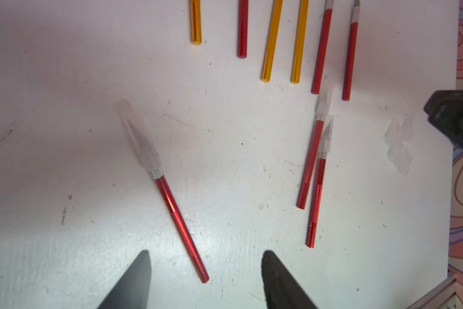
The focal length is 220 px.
To bring the fingertips to the cap at column 142, row 140, the gripper must move 1.8 inches to the left, 0.8 inches up and 3.0 inches forward.
The side of the gripper that the lone knife at column 174, row 218 is on is the left.
The camera sees the lone knife at column 174, row 218 at a depth of 6.3 inches.
